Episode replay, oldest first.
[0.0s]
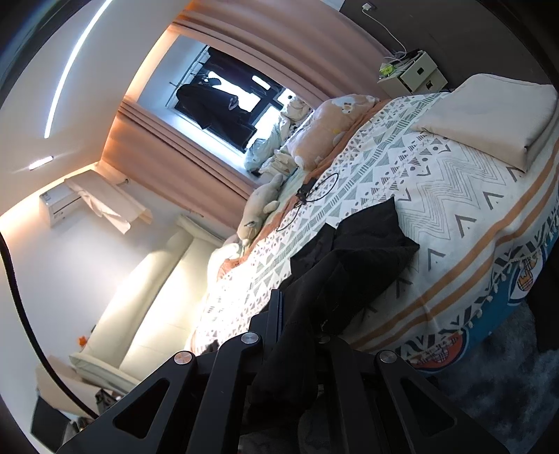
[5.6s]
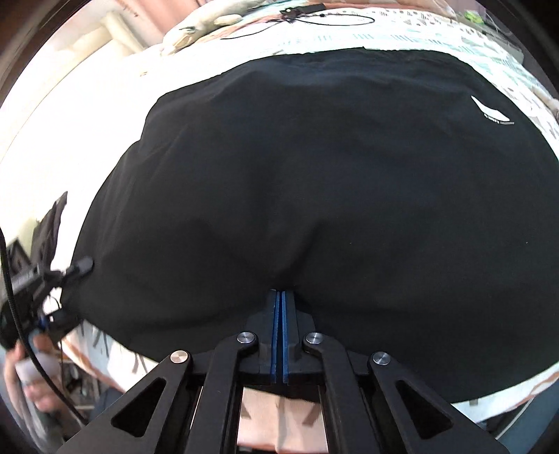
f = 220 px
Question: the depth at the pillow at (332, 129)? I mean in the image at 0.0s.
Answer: ~116 centimetres.

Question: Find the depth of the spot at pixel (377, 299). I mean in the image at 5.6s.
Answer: ~10 centimetres.

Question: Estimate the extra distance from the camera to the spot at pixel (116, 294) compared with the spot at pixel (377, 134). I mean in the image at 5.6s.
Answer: ~3 centimetres.

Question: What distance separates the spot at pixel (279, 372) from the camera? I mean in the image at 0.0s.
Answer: ~7 centimetres.

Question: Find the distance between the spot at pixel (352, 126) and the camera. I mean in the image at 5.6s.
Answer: ~13 centimetres.

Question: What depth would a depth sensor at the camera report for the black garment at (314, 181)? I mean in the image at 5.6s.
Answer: ~12 centimetres.

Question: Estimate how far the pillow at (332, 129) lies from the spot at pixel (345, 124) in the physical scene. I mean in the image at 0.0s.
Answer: ~8 centimetres.

